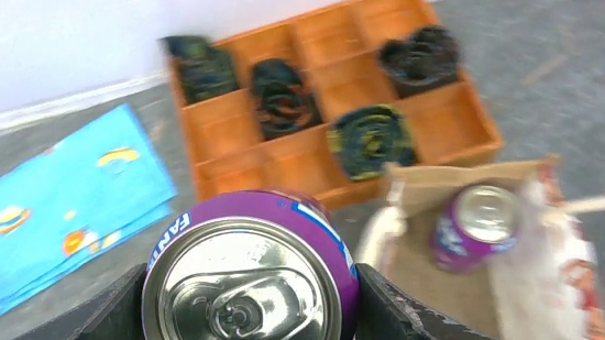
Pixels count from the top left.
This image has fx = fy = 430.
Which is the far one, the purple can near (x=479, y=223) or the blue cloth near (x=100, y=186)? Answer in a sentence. Of the purple can near (x=479, y=223) and the blue cloth near (x=100, y=186), the camera is farther from the blue cloth.
